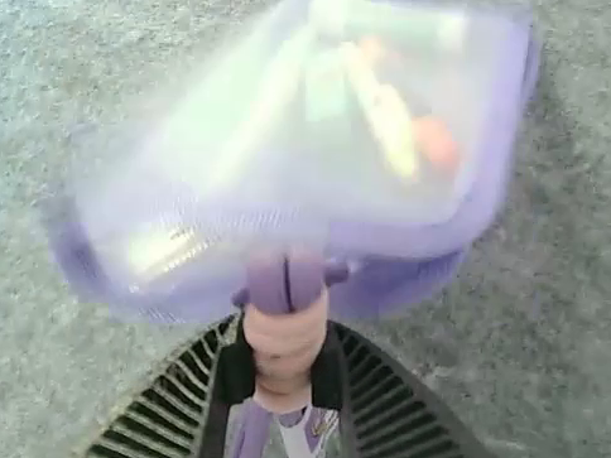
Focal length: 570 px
**Question:** Pixel 568,221 and pixel 249,394: which is further from the camera?
**Answer:** Pixel 568,221.

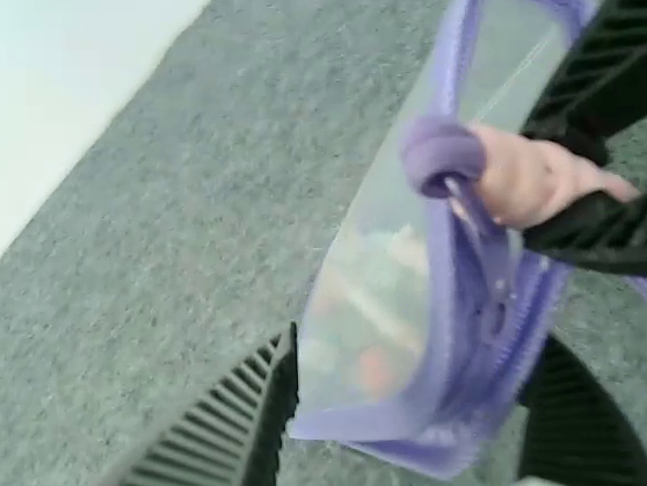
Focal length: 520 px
**Question:** Pixel 382,9 and pixel 484,211: which is further from the camera?
**Answer:** Pixel 382,9.

